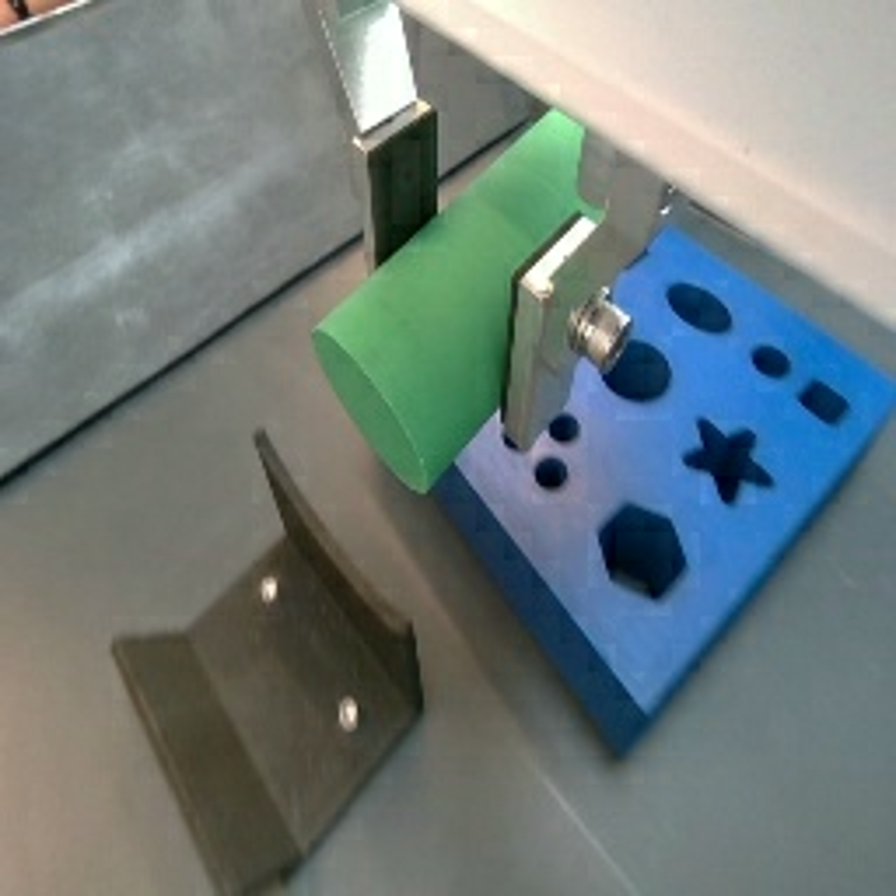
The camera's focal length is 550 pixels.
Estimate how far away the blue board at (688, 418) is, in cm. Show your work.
Actual size ≈ 23.2 cm
Edges: (526, 626), (779, 303)
Size in pixels = √((779 − 526)² + (626 − 303)²) = 410 px
Distance = focal length × actual size ÷ size in pixels = 550 × 23.2 ÷ 410 = 31.1 cm
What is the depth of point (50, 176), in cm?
39.4
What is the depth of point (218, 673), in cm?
29.5
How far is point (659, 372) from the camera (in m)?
0.341
